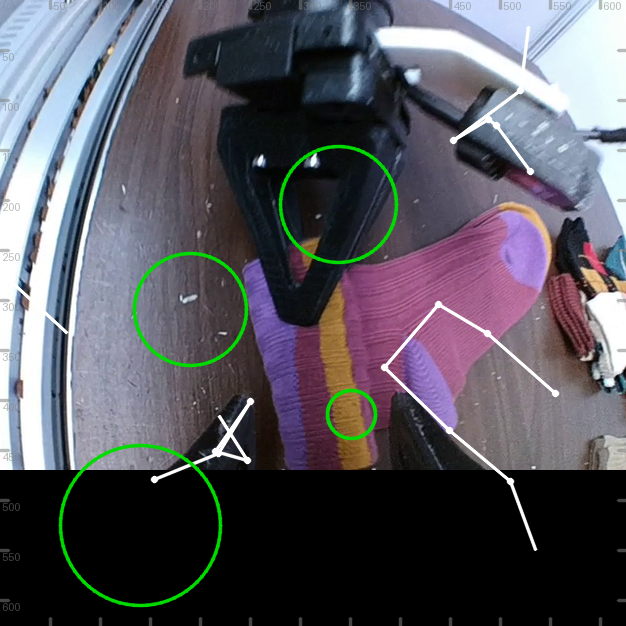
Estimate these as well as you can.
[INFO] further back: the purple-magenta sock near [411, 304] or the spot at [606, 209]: the spot at [606, 209]
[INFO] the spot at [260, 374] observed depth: 137 mm
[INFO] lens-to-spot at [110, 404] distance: 106 mm
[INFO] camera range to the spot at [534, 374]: 197 mm
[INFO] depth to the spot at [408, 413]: 78 mm
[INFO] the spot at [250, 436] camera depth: 92 mm
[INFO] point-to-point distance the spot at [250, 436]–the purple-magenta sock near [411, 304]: 109 mm
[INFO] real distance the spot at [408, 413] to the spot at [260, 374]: 78 mm
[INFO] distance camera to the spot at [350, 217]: 111 mm
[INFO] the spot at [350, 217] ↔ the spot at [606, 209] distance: 547 mm
